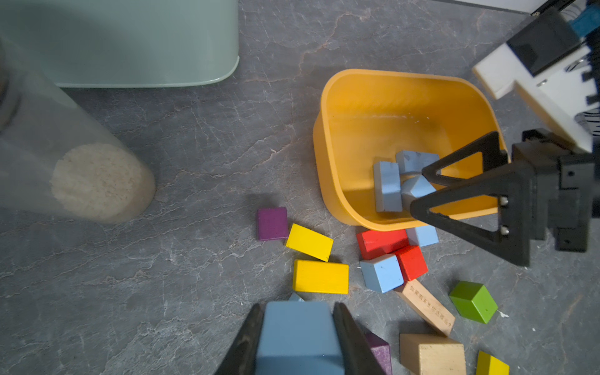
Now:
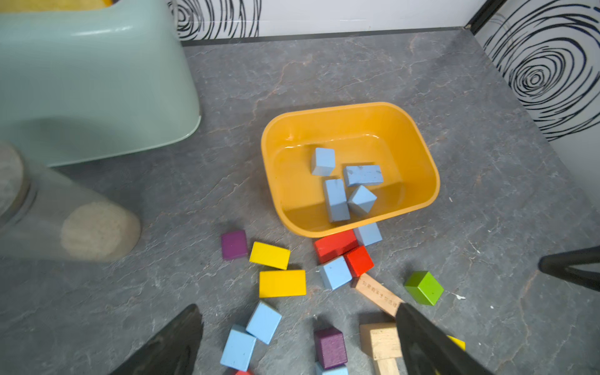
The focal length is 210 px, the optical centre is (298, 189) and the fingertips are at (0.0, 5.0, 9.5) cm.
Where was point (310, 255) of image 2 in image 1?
[351, 248]
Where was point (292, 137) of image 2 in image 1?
[348, 102]
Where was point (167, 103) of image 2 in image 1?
[207, 25]
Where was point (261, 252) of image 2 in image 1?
[301, 237]
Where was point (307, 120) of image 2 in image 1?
[372, 84]
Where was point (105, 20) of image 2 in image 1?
out of view
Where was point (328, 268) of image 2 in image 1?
[379, 267]
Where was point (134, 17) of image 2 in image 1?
out of view
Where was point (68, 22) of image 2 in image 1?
out of view
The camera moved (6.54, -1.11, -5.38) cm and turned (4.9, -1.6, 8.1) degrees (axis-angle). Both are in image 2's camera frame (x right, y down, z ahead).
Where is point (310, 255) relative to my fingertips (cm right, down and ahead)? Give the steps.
In image 1: (351, 248)
Lens distortion: small
Corrected for the turn = (351, 248) rotated by (-4.9, 1.6, -8.1) degrees = (368, 260)
Shift in x = 368 − 310 = 58 px
Pixels from centre = 368 − 298 = 70 px
Depth = (focal length × move right − pixels from centre × move ahead) ÷ shift = (210 × 6.54 − 70 × (-5.38)) ÷ 58 = (1373.4 − (-376.6)) ÷ 58 = 1750 ÷ 58 = 30.2 cm
Right of the camera ≈ 1.7 cm
Down from the camera ≈ 9.0 cm
From the fingertips = (right, down, depth) − fingertips = (1.7, 9.0, 30.2) − (0.0, 5.0, 9.5) = (1.7, 4.0, 20.7) cm
Between the fingers? no
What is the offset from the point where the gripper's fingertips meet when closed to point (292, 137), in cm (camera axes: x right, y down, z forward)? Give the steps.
In image 1: (348, 102)
Lens distortion: small
Corrected for the turn = (348, 102) rotated by (-4.9, 1.6, -8.1) degrees = (341, 116)
Shift in x = 341 − 292 = 49 px
Pixels from centre = 341 − 298 = 43 px
Depth = (focal length × move right − pixels from centre × move ahead) ÷ shift = (210 × 6.54 − 43 × (-5.38)) ÷ 49 = (1373.4 − (-231.34)) ÷ 49 = 1604.74 ÷ 49 = 32.7 cm
Right of the camera ≈ -0.9 cm
Down from the camera ≈ -7.6 cm
From the fingertips = (right, down, depth) − fingertips = (-0.9, -7.6, 32.7) − (0.0, 5.0, 9.5) = (-0.9, -12.6, 23.2) cm
Between the fingers? no
